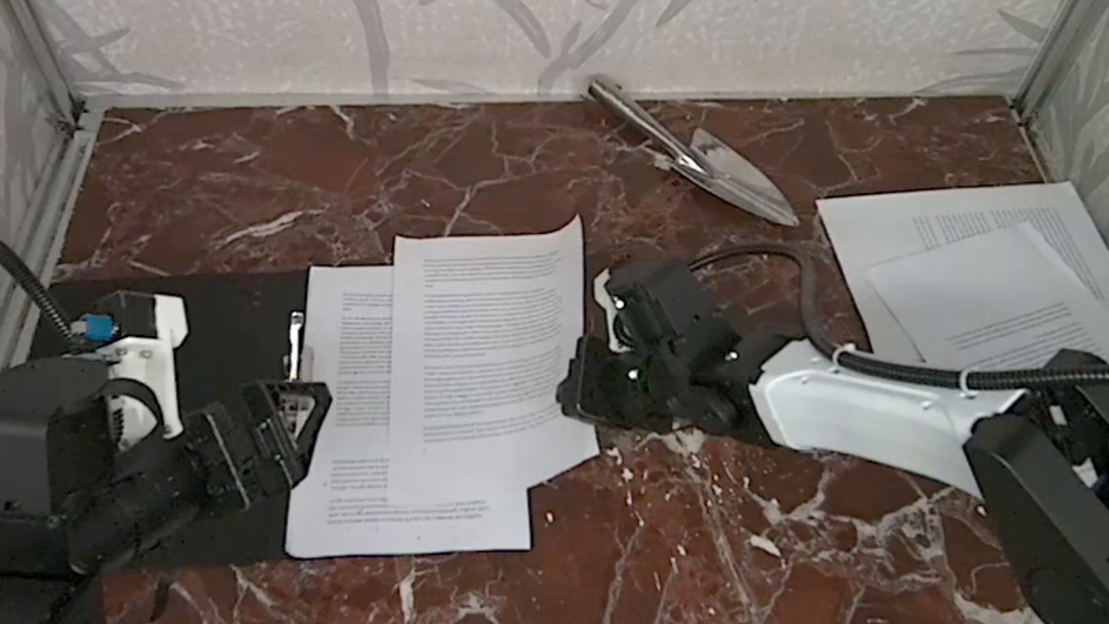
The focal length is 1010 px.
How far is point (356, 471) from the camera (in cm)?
93.4
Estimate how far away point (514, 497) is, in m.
0.91
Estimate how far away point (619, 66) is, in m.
1.25
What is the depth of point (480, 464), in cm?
93.8
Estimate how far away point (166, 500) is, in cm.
57.9
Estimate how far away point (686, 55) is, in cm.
123.6
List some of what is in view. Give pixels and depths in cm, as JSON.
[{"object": "silver metal trowel", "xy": [699, 156], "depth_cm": 117.7}, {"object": "aluminium frame post", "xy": [39, 46], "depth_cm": 117.4}]
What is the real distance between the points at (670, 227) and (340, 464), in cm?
43.8
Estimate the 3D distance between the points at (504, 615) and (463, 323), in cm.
28.9
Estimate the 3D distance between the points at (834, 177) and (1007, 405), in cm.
68.0
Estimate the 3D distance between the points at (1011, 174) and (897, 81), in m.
0.18
